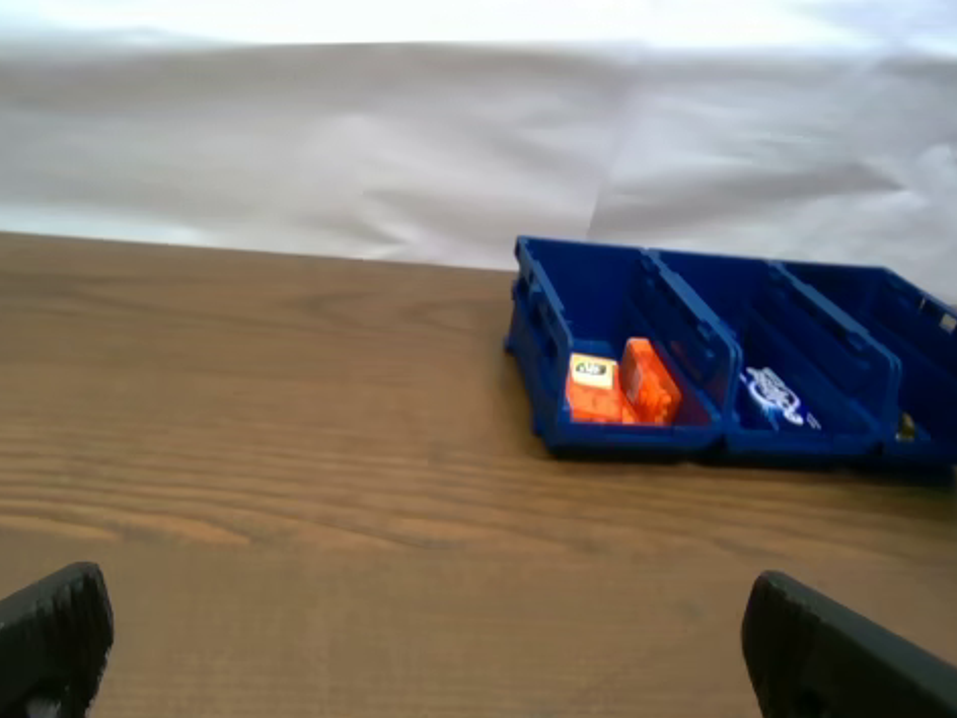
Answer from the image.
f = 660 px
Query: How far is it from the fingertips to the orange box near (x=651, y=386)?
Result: about 328 millimeters
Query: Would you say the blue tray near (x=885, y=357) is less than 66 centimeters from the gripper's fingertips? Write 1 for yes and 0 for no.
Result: 1
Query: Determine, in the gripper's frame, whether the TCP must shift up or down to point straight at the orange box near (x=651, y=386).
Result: down
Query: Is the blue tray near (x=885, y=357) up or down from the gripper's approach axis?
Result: down
